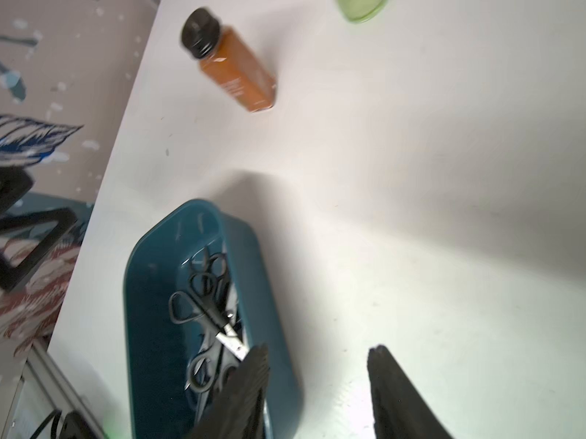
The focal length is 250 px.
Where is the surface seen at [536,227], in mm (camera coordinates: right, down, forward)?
(176, 5, 164)

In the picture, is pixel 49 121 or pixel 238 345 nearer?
pixel 238 345

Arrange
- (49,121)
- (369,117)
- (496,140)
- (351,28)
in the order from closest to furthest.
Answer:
1. (496,140)
2. (369,117)
3. (351,28)
4. (49,121)

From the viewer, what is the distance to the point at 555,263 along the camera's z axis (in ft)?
0.510

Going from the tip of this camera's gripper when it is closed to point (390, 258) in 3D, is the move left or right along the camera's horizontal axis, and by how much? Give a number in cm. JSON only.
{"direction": "right", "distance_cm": 7.8}

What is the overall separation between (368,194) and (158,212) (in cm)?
31.5

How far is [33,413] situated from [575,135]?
2.612 feet

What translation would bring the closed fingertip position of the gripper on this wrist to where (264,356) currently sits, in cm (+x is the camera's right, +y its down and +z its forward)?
(-1.9, -0.3, -0.2)

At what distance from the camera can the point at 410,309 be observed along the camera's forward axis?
0.642 ft

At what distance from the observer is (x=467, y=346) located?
17.3cm

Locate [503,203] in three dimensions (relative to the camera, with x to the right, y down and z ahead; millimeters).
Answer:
(162, -11, 176)

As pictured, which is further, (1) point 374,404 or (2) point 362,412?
(2) point 362,412

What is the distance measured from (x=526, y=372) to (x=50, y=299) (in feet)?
2.499

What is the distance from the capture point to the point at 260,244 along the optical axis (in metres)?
0.281

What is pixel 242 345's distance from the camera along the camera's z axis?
0.248 metres

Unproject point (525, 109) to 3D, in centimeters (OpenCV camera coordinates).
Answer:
(18.4, -8.1, 17.9)

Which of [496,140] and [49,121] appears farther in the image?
[49,121]

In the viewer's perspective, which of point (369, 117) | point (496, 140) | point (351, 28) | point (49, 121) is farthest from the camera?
point (49, 121)

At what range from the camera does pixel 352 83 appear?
260 mm

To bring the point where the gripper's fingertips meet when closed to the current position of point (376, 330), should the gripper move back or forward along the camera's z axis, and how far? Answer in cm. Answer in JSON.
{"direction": "forward", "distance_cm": 11.1}

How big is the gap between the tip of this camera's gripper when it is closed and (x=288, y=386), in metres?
0.155

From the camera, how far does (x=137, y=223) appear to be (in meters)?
0.410

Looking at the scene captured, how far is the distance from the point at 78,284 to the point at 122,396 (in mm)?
217

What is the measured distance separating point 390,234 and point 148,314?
11.54 inches

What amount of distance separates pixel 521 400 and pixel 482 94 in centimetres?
21.7

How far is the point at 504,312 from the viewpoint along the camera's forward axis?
0.540 feet

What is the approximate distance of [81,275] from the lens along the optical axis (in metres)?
0.466
